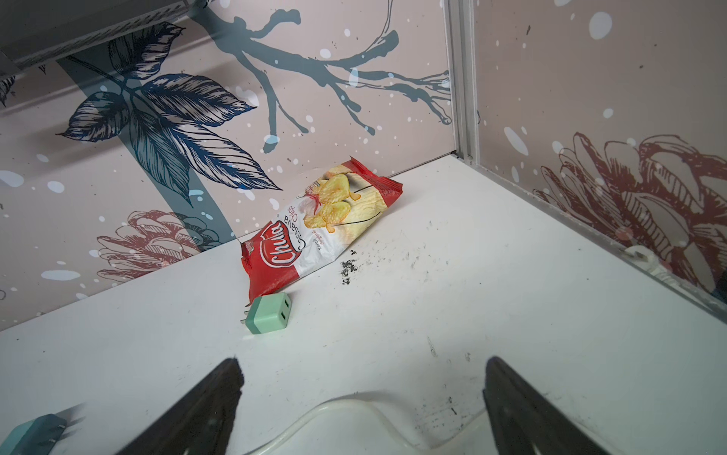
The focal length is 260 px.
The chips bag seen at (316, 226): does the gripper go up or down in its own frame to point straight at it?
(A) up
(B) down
(B)
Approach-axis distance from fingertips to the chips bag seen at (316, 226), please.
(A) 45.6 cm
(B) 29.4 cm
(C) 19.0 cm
(B)
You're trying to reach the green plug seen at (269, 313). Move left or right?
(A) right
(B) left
(B)
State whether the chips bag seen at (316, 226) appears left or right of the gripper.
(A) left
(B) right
(A)
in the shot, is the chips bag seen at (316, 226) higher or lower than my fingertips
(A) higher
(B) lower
(A)
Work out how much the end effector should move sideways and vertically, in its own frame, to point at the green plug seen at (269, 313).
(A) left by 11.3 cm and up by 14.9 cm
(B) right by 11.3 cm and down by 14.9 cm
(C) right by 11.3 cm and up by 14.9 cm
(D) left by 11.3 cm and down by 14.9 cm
(D)
